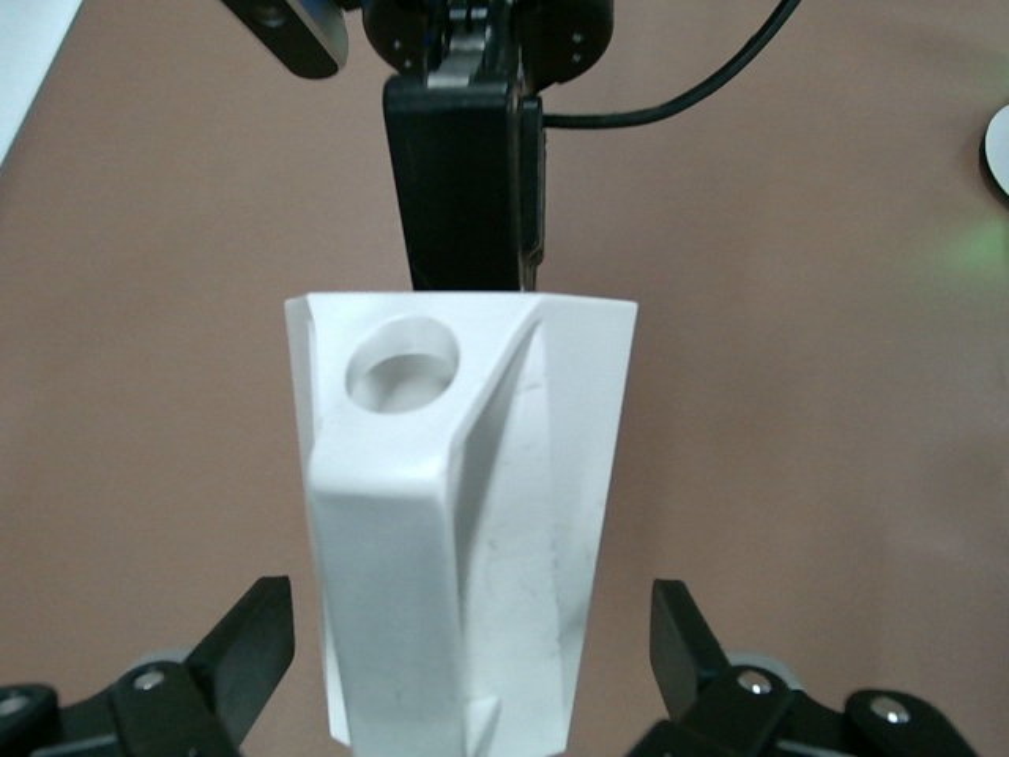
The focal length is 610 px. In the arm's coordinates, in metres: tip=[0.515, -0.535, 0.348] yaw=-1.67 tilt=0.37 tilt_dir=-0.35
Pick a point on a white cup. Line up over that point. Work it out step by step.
White cup: at (457, 522)
Spot straight below the gripper: (471, 616)
Offset right in the image: about -0.003 m
Offset up in the image: about 0.022 m
Image right, in the arm's axes = (cos(yaw), sin(yaw)) = (cos(-1.67), sin(-1.67)) = (-0.099, -0.995)
Image up, in the arm's axes = (-sin(yaw), cos(yaw)) = (0.995, -0.099)
Move = offset right * image right + offset up * image up = -0.003 * (-0.099, -0.995) + 0.022 * (0.995, -0.099) = (0.022, 0.001) m
New position = tip + move = (0.515, -0.535) + (0.022, 0.001) = (0.537, -0.534) m
Distance to move = sqrt(0.022^2 + 0.001^2) = 0.022 m
Lined up before the move (within 0.02 m)? 0.022 >= 0.02, so no
